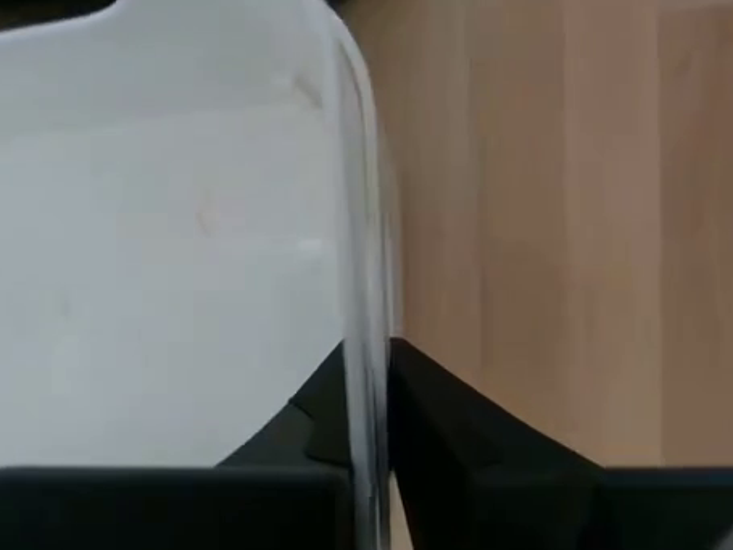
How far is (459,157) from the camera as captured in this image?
1.023 ft

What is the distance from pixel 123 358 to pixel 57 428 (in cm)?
3.9

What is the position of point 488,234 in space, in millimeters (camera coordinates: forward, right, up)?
(310, 70, 23)

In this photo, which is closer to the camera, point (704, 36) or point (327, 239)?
point (327, 239)

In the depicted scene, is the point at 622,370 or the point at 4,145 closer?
the point at 4,145

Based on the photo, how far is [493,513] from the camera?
52 mm

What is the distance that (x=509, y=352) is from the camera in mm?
308

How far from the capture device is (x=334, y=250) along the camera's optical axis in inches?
6.90

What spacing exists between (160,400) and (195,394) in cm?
1.4

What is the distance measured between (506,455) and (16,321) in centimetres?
19.3

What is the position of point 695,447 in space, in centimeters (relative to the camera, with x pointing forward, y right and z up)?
(29.0, 17.5, -9.2)

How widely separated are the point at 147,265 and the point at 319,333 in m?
0.067

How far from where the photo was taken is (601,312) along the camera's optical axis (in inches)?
11.77

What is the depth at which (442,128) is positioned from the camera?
313 millimetres

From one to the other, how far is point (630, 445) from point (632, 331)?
6.3 centimetres

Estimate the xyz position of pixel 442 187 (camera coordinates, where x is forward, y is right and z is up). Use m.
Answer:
(0.314, 0.044, 0.052)

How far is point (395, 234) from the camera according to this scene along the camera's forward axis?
1.048 ft

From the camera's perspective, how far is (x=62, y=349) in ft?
0.605

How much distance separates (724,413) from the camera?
288 millimetres

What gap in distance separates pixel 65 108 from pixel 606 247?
271mm

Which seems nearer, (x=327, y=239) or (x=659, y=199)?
(x=327, y=239)
